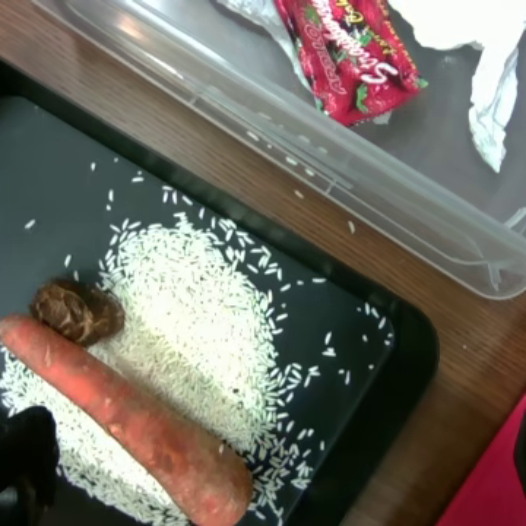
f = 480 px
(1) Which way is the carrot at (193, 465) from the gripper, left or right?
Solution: Left.
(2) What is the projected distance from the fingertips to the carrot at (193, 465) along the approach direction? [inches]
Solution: 3.4 inches.
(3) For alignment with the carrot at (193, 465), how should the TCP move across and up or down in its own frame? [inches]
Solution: Left 1.7 inches, down 4.3 inches.
